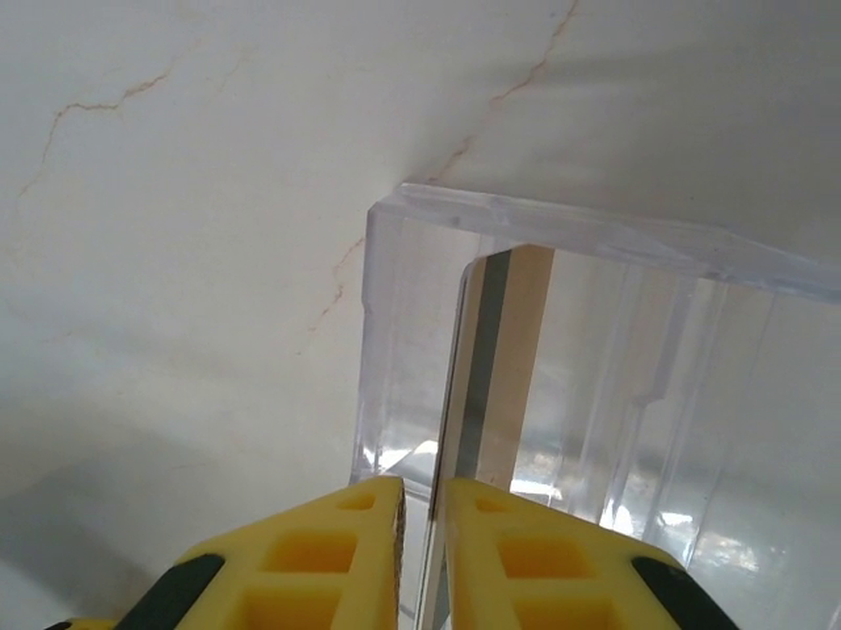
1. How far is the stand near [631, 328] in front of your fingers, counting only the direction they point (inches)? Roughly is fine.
2 inches
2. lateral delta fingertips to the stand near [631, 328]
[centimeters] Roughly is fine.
6 centimeters to the right
